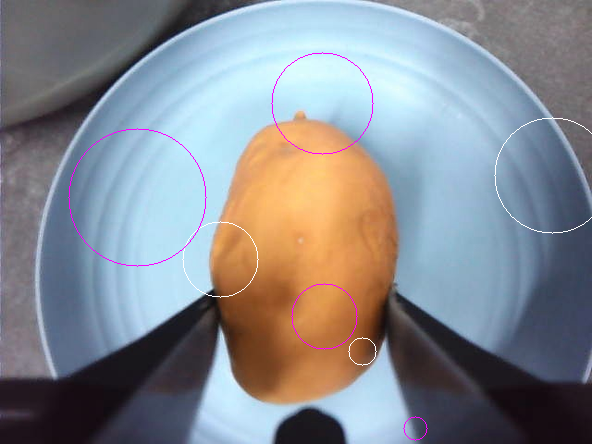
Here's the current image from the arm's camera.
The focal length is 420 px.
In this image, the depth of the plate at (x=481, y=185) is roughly 16.9 cm.
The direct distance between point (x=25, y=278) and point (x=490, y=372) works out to 18.5 cm.
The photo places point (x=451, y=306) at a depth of 16.4 cm.
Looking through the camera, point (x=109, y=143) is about 17.0 cm away.
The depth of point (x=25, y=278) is 18.1 cm.
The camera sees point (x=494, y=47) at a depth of 18.5 cm.
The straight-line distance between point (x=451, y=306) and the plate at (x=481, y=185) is 5.0 cm.
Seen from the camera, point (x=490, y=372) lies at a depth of 8.5 cm.
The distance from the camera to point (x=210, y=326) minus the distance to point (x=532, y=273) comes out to -4.3 cm.
